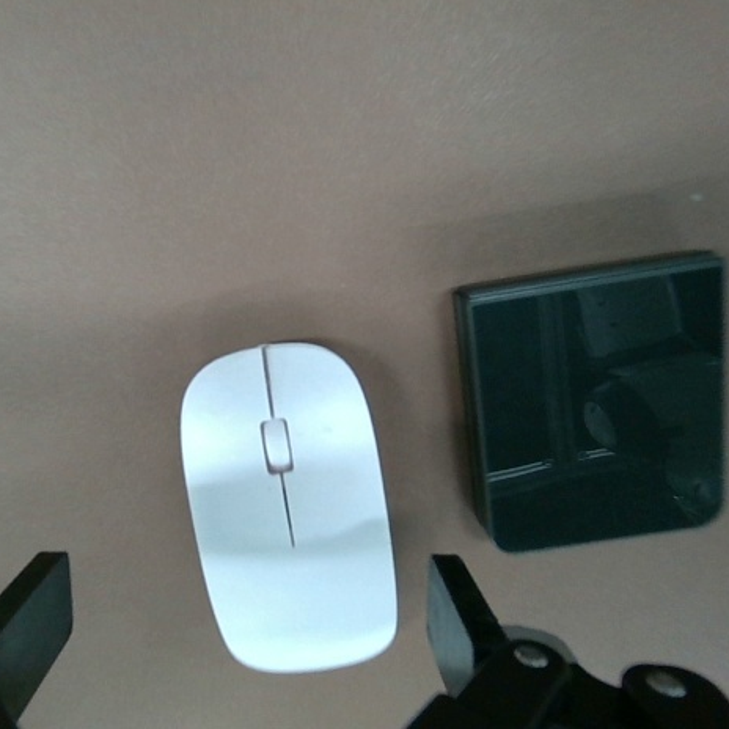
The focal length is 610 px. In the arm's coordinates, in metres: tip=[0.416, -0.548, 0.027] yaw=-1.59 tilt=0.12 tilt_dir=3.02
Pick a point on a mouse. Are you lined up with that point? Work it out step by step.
Mouse: pixel (280, 461)
Spot straight below the gripper: (253, 559)
Error right in the image ≈ 0.008 m
Error up in the image ≈ 0.031 m
Image right, in the arm's axes = (cos(yaw), sin(yaw)) = (cos(-1.59), sin(-1.59)) = (-0.019, -1.000)
Image up, in the arm's axes = (-sin(yaw), cos(yaw)) = (1.000, -0.019)
Move = error right * image right + error up * image up = 0.008 * (-0.019, -1.000) + 0.031 * (1.000, -0.019) = (0.031, -0.009) m
Goal = tip + move = (0.416, -0.548) + (0.031, -0.009) = (0.447, -0.557) m
Distance to move = sqrt(0.031^2 + (-0.009)^2) = 0.032 m
Lined up (within 0.02 m)? 0.032 >= 0.02, so no
